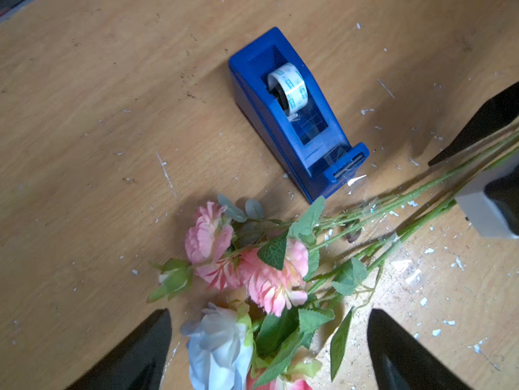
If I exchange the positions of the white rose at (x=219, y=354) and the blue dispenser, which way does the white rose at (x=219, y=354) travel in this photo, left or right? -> right
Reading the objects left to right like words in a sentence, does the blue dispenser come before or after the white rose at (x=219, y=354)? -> after
